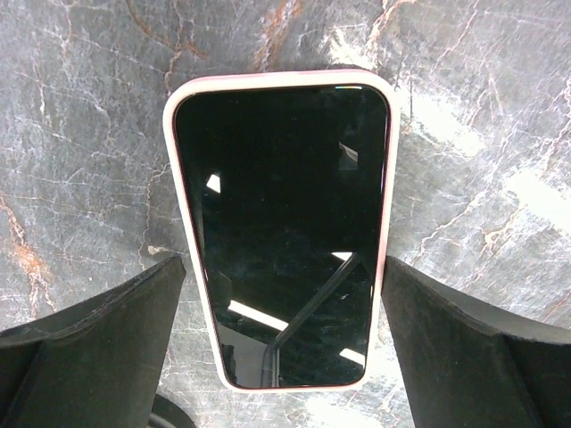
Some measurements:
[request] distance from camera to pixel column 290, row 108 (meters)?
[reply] 0.112
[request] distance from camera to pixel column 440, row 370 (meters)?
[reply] 0.091
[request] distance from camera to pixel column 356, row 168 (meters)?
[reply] 0.121
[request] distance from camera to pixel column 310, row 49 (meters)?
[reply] 0.110
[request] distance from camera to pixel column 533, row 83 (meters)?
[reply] 0.116
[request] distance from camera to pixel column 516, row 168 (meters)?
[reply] 0.131
